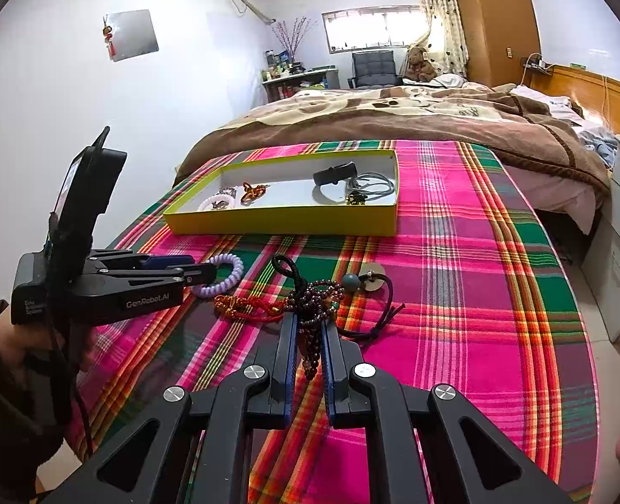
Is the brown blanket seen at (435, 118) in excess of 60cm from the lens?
Yes
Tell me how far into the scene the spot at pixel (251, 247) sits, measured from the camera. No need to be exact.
26cm
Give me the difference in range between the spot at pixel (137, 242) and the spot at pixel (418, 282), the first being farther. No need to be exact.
15cm
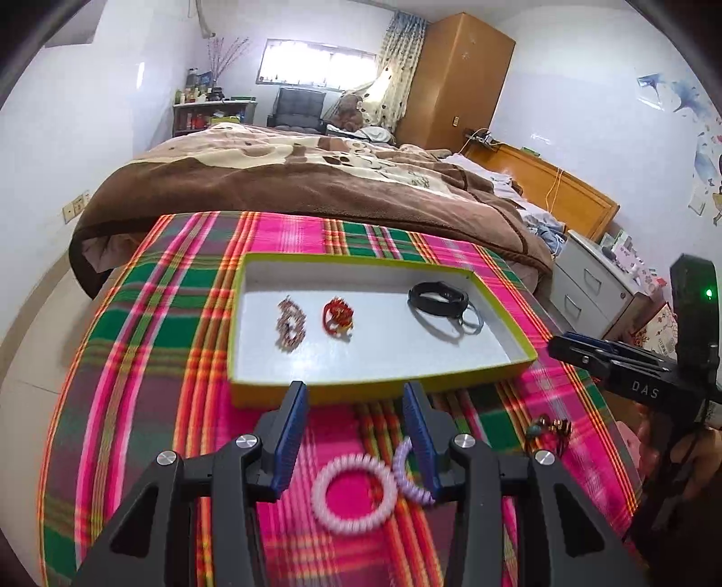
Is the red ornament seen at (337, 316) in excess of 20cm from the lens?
Yes
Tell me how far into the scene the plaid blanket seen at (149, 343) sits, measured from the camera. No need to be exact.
18cm
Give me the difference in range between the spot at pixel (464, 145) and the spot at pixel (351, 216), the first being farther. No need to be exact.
123cm
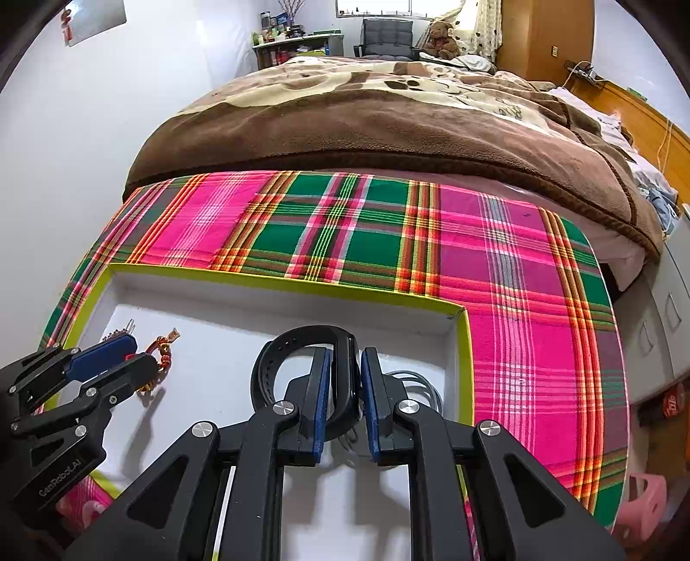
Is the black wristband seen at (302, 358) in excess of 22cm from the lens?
No
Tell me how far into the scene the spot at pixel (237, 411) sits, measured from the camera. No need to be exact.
13cm
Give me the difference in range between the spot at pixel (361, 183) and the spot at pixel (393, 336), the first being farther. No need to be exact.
9cm
